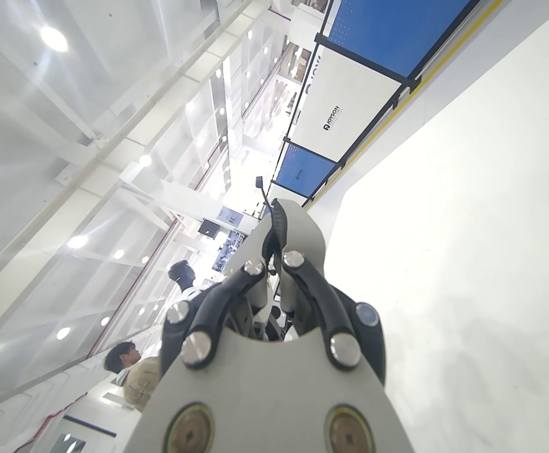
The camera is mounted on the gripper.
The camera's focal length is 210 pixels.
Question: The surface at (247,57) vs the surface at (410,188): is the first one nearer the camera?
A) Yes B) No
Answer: B

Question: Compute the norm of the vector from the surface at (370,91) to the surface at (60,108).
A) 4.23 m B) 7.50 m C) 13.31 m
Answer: A

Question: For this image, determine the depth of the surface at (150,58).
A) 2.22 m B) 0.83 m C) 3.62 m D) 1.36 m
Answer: C

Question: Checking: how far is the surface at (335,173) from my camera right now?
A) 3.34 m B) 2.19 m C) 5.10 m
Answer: A

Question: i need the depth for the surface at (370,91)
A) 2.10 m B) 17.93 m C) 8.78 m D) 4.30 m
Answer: A

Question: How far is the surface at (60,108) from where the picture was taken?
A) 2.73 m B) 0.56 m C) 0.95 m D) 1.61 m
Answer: A

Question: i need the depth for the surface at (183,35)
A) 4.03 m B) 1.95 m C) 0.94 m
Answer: A

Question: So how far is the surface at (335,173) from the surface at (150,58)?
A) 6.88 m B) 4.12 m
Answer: B

